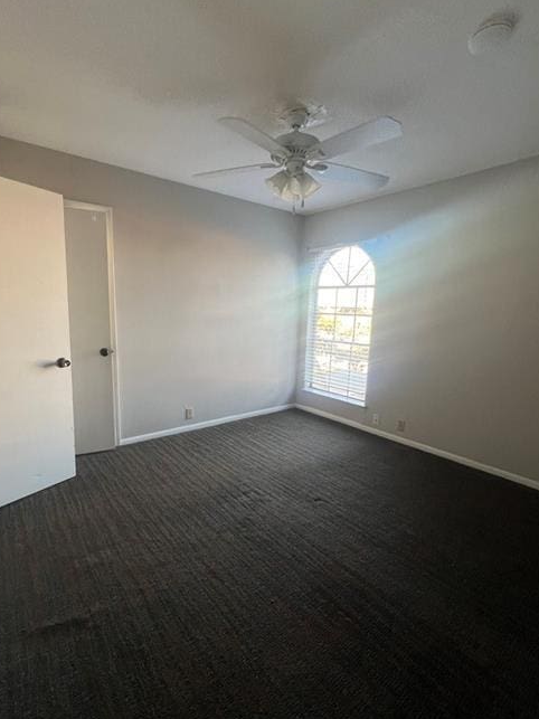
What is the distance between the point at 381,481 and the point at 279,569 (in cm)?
137

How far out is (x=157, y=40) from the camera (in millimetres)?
1600

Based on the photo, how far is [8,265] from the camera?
2.24 m

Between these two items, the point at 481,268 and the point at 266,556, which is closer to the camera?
the point at 266,556

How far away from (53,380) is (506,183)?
3.84m

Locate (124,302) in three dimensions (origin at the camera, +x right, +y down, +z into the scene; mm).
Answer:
(-1367, -533, 3349)

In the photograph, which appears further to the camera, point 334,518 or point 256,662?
point 334,518

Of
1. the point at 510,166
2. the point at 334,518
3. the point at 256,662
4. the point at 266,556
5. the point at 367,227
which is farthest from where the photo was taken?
the point at 367,227

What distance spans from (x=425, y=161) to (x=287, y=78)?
5.22 ft

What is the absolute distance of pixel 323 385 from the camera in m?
4.72

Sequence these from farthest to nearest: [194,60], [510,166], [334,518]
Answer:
1. [510,166]
2. [334,518]
3. [194,60]

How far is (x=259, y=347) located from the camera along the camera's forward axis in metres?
4.54

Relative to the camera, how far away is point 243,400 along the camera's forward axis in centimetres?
447

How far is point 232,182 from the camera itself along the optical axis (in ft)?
11.4

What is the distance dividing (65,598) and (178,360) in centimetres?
241

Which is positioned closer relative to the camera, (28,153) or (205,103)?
(205,103)

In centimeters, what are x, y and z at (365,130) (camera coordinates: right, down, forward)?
(44, -106, 172)

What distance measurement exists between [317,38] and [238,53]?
356 mm

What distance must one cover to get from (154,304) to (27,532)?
2170mm

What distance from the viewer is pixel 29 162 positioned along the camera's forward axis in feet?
8.97

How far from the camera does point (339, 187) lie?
3.50 meters

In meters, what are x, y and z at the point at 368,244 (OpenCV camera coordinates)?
(1.05, -1.24, 4.00)

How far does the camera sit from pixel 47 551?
6.53ft
